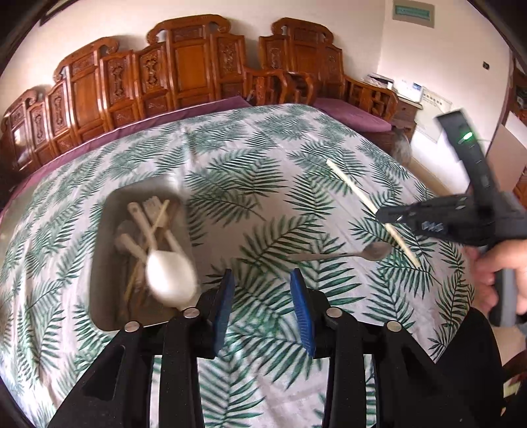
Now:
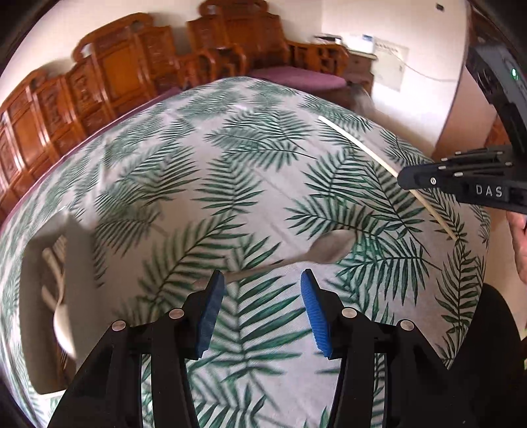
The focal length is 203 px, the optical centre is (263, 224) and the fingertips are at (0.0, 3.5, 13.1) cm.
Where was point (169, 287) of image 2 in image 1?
[267, 256]
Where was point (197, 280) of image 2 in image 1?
[290, 254]
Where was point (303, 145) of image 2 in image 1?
[361, 181]
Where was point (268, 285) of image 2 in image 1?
[337, 266]
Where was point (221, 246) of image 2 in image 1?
[307, 236]
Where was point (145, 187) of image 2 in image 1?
[240, 180]
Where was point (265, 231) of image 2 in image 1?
[336, 233]
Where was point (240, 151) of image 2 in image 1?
[317, 174]
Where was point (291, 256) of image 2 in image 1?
[352, 252]
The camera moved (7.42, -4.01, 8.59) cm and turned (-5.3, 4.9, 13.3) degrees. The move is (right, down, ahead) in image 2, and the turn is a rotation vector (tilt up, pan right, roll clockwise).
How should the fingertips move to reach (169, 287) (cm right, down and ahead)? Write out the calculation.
In image 1: (267, 256)
Lens distortion: too large to triangulate
Depth ≈ 15.9 cm
Right of the camera ≈ -8.3 cm
Down from the camera ≈ 5.6 cm
Offset = (right, down, depth) − fingertips = (-8.3, 5.6, 15.9) − (0.0, 3.5, 13.1) = (-8.3, 2.1, 2.8) cm
Between the fingers? no
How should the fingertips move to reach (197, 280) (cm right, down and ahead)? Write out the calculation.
In image 1: (290, 254)
Lens distortion: too large to triangulate
Depth ≈ 16.3 cm
Right of the camera ≈ -5.7 cm
Down from the camera ≈ 4.8 cm
Offset = (right, down, depth) − fingertips = (-5.7, 4.8, 16.3) − (0.0, 3.5, 13.1) = (-5.7, 1.3, 3.2) cm
Between the fingers? no
